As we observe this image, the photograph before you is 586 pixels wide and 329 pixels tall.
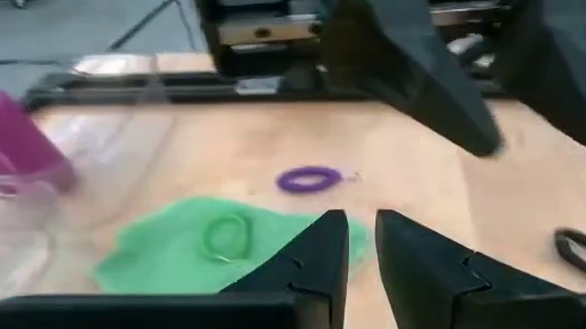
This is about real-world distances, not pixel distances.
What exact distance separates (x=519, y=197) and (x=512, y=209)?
0.061ft

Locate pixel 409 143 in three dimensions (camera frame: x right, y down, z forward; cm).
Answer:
(13.5, -2.5, 42.3)

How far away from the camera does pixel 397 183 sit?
0.382m

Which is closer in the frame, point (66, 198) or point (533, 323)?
point (533, 323)

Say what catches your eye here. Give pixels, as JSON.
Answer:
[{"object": "green ring", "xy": [227, 234]}]

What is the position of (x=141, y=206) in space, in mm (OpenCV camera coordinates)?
(-159, 44, 400)

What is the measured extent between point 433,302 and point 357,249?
27.4 centimetres

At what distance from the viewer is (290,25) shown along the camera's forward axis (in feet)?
0.481

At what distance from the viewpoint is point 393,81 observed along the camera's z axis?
0.397 ft

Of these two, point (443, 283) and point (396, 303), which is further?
point (396, 303)

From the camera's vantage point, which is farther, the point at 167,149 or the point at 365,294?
the point at 167,149

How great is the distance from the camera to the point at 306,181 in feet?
1.305

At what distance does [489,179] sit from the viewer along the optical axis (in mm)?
369

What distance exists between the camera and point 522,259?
304 mm

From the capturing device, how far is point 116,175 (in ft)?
1.427

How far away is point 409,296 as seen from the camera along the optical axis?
0.076 metres

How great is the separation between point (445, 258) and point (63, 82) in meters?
0.648

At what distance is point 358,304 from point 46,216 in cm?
33.2
